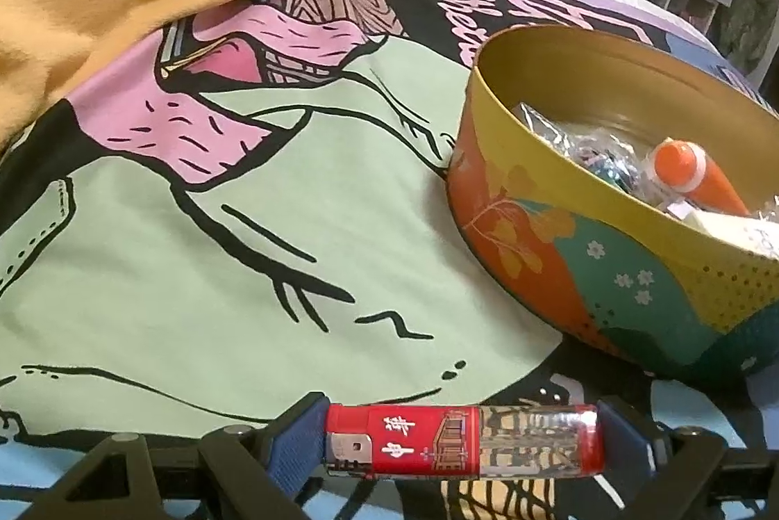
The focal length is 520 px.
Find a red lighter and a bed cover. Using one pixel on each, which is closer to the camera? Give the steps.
Red lighter: at (381, 439), depth ≈ 13.4 cm
Bed cover: at (223, 233), depth ≈ 22.6 cm
Compare the depths: 13.4 < 22.6
Answer: red lighter
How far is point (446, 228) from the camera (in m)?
0.277
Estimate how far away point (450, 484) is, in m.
0.179
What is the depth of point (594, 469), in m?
0.132
